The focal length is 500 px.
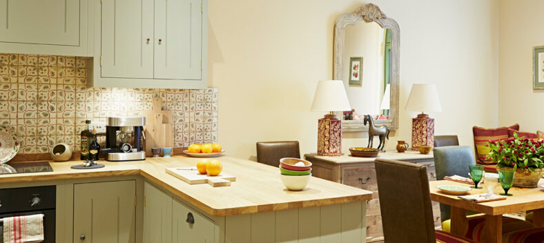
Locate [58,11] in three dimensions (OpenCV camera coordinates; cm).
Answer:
(-132, -68, 308)

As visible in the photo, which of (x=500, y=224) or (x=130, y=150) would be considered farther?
(x=130, y=150)

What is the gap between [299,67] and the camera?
4356 millimetres

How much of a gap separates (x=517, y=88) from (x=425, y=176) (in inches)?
142

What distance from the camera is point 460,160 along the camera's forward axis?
11.5 feet

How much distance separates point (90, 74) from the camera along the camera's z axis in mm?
3326

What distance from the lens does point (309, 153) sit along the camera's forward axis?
4367 mm

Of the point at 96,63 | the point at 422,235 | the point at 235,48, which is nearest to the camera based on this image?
the point at 422,235

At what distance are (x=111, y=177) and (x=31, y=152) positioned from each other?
0.79 metres

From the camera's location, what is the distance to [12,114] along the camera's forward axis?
11.0ft

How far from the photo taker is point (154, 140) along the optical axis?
12.1 feet

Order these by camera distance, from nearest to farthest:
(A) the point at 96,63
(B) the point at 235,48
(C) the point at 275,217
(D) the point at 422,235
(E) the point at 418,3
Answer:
(C) the point at 275,217, (D) the point at 422,235, (A) the point at 96,63, (B) the point at 235,48, (E) the point at 418,3

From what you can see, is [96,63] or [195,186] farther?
[96,63]

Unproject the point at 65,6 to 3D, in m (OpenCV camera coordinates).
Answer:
(-1.29, -0.72, 3.10)

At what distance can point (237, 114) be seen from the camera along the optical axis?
13.5 feet

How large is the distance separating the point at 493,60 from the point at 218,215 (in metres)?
4.61

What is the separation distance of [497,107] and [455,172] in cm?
245

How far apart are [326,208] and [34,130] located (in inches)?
90.2

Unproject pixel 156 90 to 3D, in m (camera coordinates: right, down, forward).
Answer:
(-0.87, -0.23, 3.75)

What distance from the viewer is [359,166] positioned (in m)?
3.96

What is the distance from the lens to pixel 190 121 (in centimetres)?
389

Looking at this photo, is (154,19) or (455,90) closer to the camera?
(154,19)

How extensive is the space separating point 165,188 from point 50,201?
2.76ft
